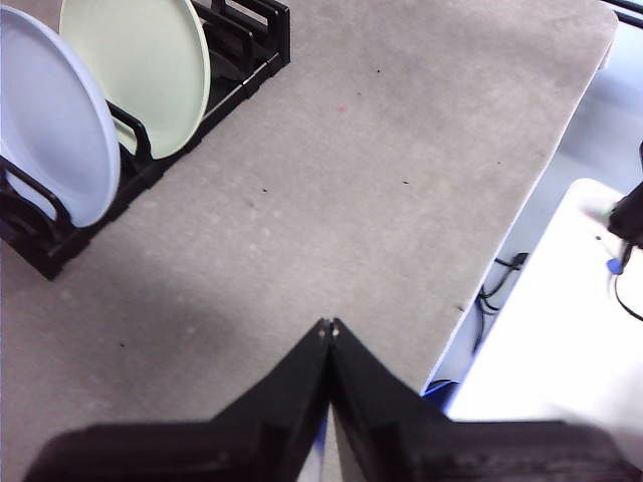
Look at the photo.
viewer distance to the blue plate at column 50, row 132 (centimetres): 44.3
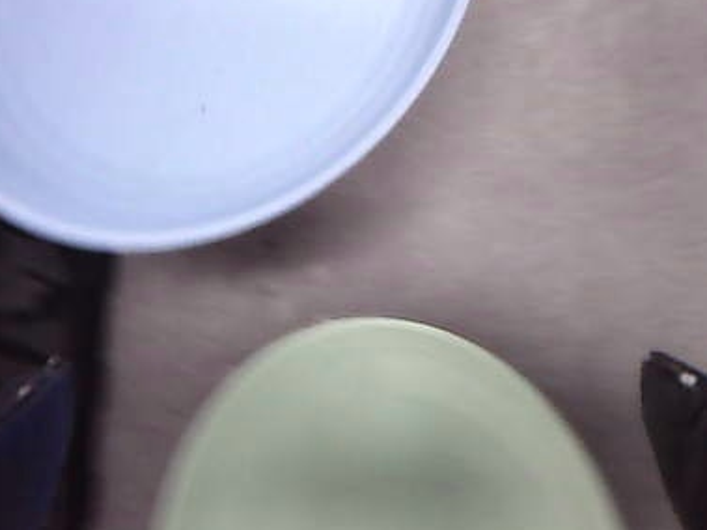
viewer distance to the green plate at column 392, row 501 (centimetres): 34.7
